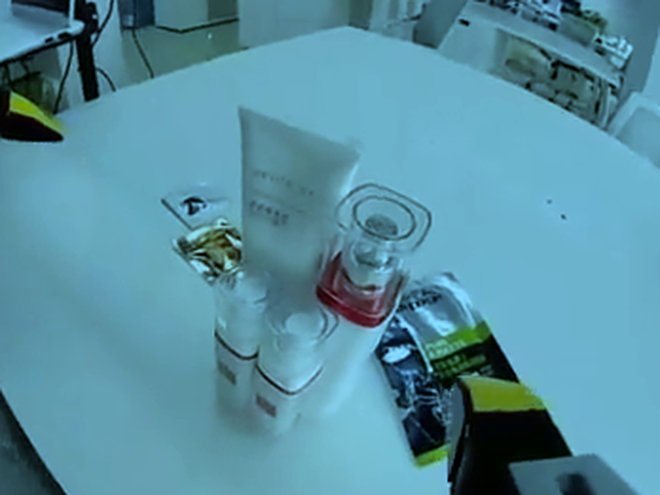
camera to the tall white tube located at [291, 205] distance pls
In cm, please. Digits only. 18
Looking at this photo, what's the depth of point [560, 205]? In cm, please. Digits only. 53
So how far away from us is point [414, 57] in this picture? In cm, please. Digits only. 93
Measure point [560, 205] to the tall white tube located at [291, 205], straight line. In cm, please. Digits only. 51
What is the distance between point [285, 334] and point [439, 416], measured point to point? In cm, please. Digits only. 17
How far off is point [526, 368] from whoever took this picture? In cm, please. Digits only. 32
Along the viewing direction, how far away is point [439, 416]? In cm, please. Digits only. 28
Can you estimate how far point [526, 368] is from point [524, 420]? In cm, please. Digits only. 27
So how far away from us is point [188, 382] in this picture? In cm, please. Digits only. 26
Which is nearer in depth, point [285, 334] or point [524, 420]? point [524, 420]
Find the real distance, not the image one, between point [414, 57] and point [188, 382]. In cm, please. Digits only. 94
